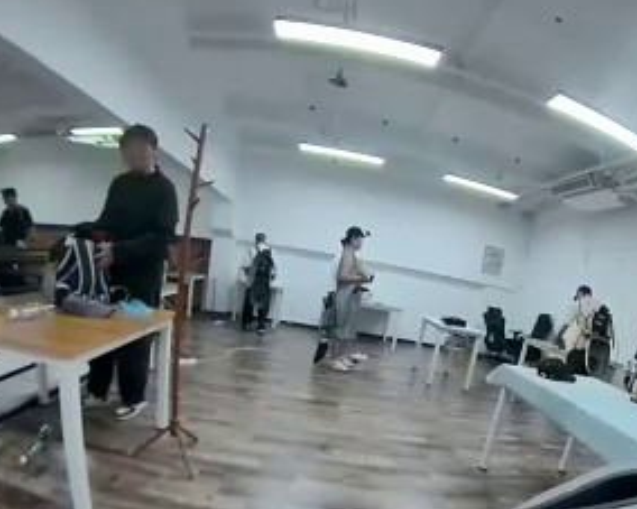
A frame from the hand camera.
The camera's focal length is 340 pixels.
<question>The spot at pixel column 189, row 463 — depth? No need to be exact.</question>
<answer>1.5 m</answer>
<question>How far into the scene is the spot at pixel column 277, row 236, counting from the camera? No need to be exact.</question>
<answer>6.2 m</answer>
<question>For the log: distance between the spot at pixel column 478, row 108 and the spot at pixel column 277, row 236? No need to be exact.</question>
<answer>3.8 m</answer>
<question>How far does the spot at pixel column 209, row 456 lie from the point of view of this shot? No need to be exact.</question>
<answer>1.7 m</answer>
<question>Guess how far the spot at pixel column 478, row 108 is from the lens. No need to be exact.</question>
<answer>4.0 m</answer>
<question>Is the spot at pixel column 393, row 326 or is the spot at pixel column 84, row 472 the farther one from the camera?</question>
<answer>the spot at pixel column 393, row 326</answer>
<question>Let me know the depth of the spot at pixel column 86, row 99. No need to be exact.</question>
<answer>2.4 m</answer>
